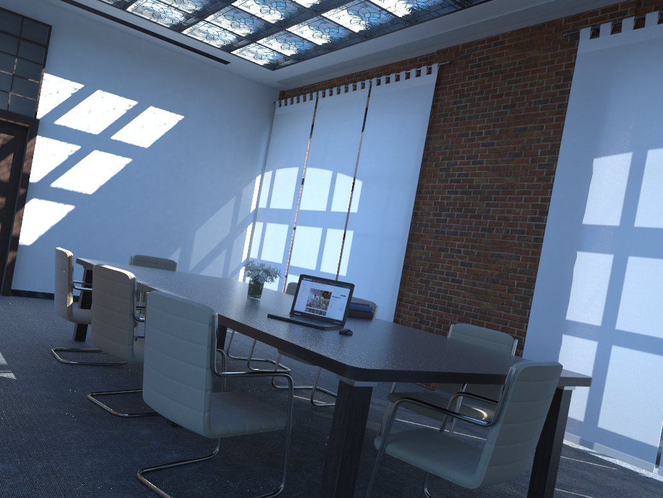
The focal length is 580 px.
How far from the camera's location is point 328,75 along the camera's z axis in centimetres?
886

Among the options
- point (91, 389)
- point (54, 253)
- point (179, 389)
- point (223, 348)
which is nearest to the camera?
point (179, 389)

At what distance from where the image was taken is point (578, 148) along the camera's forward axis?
17.6 ft

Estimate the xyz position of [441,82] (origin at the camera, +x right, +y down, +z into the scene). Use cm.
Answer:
(132, -200, 703)

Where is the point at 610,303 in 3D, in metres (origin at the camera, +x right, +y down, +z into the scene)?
(2.37, 0.46, 4.88)

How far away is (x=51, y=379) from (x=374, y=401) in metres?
2.73

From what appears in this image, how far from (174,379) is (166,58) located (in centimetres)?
749

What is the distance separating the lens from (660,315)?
4550 millimetres

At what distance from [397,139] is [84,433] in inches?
209

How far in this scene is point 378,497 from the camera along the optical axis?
3041 millimetres

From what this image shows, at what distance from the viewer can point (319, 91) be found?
897 cm

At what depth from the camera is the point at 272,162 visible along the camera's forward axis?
9819 millimetres

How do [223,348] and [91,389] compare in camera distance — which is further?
[223,348]

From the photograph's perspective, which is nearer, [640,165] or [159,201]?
[640,165]

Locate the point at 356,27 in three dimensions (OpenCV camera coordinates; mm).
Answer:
(294, -2631, 6958)

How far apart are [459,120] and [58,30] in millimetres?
5580

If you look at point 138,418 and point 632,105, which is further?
point 632,105

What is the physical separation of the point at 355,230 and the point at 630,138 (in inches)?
143

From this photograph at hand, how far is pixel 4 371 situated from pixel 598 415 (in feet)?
15.4

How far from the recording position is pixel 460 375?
2.54m

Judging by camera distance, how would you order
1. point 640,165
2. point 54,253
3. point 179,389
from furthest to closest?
point 54,253
point 640,165
point 179,389

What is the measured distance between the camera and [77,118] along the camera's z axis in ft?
27.0

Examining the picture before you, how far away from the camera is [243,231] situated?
32.6ft
